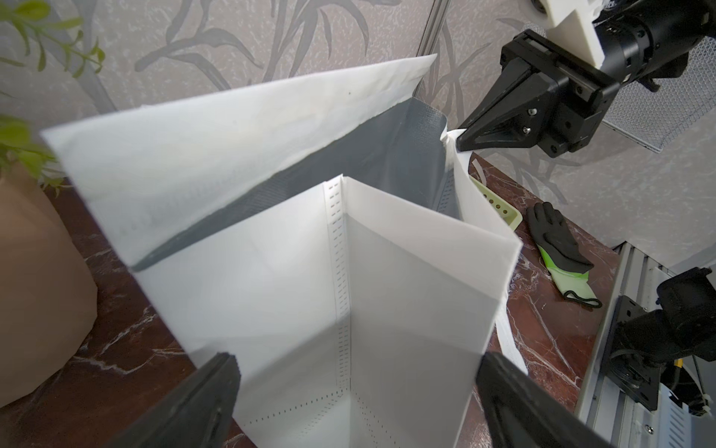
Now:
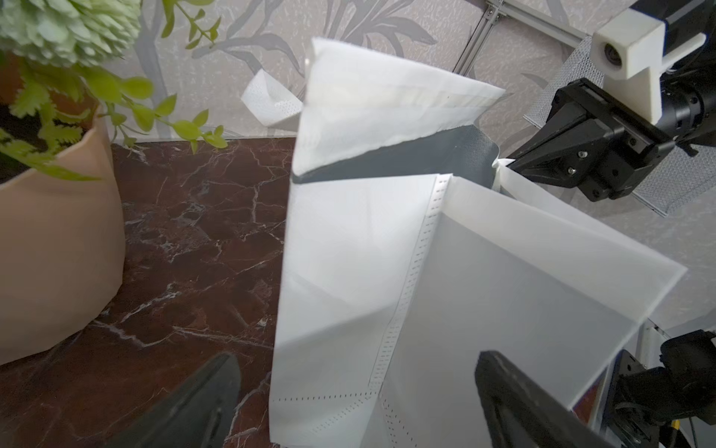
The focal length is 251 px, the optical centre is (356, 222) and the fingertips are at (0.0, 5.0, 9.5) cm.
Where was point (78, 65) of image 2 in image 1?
out of view
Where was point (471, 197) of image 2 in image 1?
[361, 196]
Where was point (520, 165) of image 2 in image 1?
[471, 134]
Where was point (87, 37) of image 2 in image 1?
out of view
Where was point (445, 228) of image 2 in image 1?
[353, 228]
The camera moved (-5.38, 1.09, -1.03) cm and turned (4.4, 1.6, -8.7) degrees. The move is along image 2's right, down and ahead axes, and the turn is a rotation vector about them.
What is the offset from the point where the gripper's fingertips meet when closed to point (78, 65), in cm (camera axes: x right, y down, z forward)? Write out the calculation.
Match in image 1: out of view, so can't triangulate
Estimated depth ≈ 12.4 cm
Right of the camera ≈ -13.8 cm
Down from the camera ≈ -7.3 cm
From the fingertips = (right, down, depth) - fingertips = (-13.8, -7.3, 12.4) - (0.0, 5.0, 9.5) = (-13.8, -12.3, 2.9) cm
Would closing now pinch that exact spot? no
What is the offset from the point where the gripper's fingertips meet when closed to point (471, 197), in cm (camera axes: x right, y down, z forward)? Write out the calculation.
Match in image 1: (361, 196)
Lens distortion: small
With the camera's turn undone = (361, 196) rotated by (-4.4, -1.6, 8.7) degrees = (356, 216)
Disparity in x = 356 - 471 = -115 px
Pixels from centre = 356 - 356 = 0 px
Depth = (focal length × move right - pixels from centre × move ahead) / disparity = (251 × (-5.38) - 0 × (-1.03)) / (-115) = (-1350.38 - 0) / (-115) = -1350.38 / (-115) = 11.7 cm
Right of the camera = (x - centre x) × depth / focal length = (471 - 356) × 11.7 / 251 = 5.4 cm
Down from the camera = (y - centre y) × depth / focal length = (197 - 222) × 11.7 / 251 = -1.2 cm
From the fingertips = (right, down, depth) - fingertips = (5.4, -1.2, 11.7) - (0.0, 5.0, 9.5) = (5.4, -6.2, 2.2) cm
Would closing now pinch that exact spot? no
